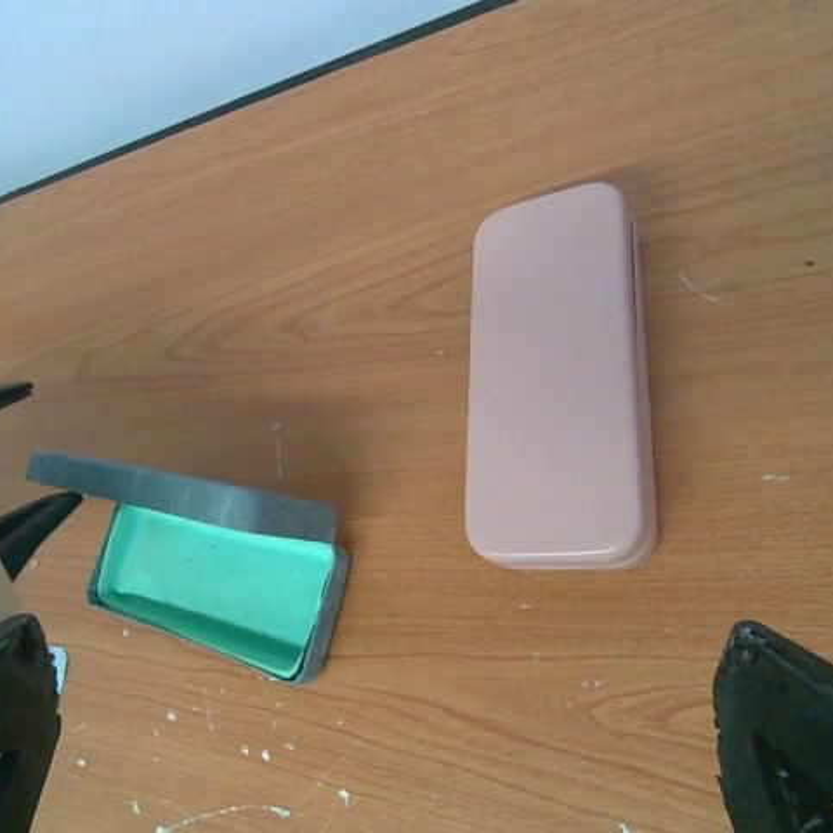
Looking down the gripper's axis, the fingertips are behind the pink case located at <559, 467> by 0.150 m.
The lateral correction needed for the pink case located at <559, 467> is to the right.
